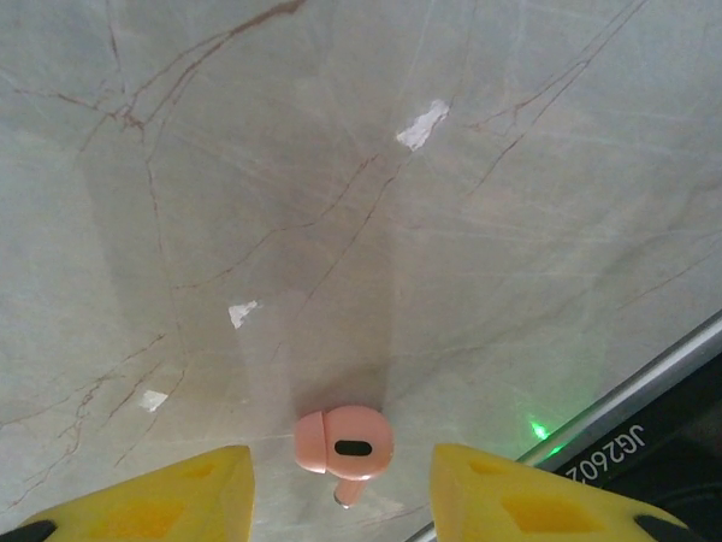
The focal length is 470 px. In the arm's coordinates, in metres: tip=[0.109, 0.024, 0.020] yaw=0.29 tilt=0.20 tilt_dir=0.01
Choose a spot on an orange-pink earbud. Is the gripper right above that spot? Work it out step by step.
Orange-pink earbud: at (342, 445)
Where the gripper would land: (337, 453)
Error right in the image: about 0.002 m
Error up in the image: about 0.002 m
Image right, in the arm's axes = (cos(yaw), sin(yaw)) = (cos(0.29), sin(0.29)) = (0.958, 0.286)
Image up, in the arm's axes = (-sin(yaw), cos(yaw)) = (-0.286, 0.958)
Move = error right * image right + error up * image up = 0.002 * (0.958, 0.286) + 0.002 * (-0.286, 0.958) = (0.001, 0.002) m
Goal = tip + move = (0.109, 0.024) + (0.001, 0.002) = (0.110, 0.026) m
Length of the move = sqrt(0.001^2 + 0.002^2) = 0.002 m
Lined up (within 0.02 m)? 0.002 < 0.02, so yes
